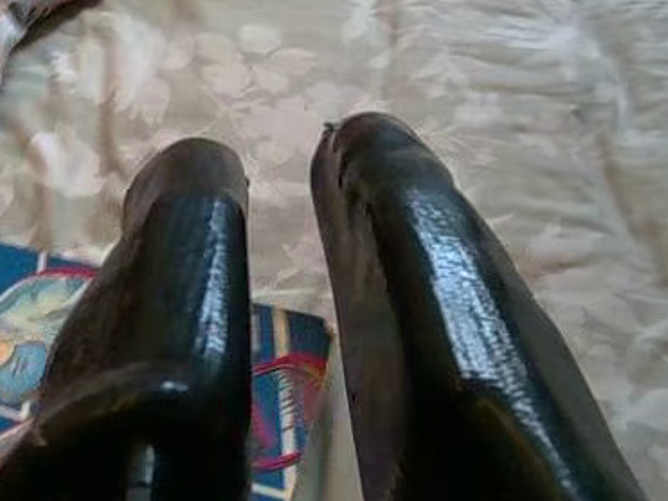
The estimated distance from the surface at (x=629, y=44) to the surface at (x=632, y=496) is 451 mm.
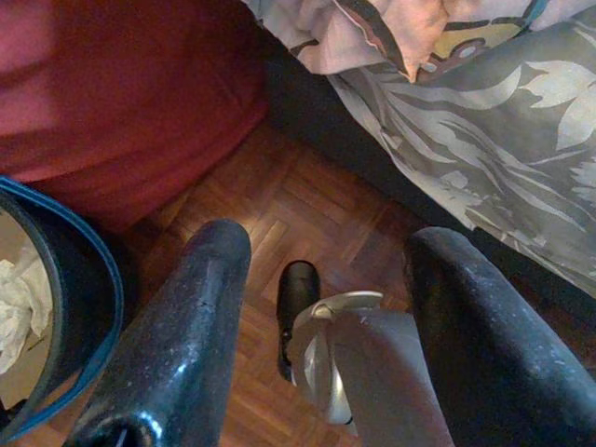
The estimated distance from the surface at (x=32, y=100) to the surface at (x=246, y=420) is 554 mm.
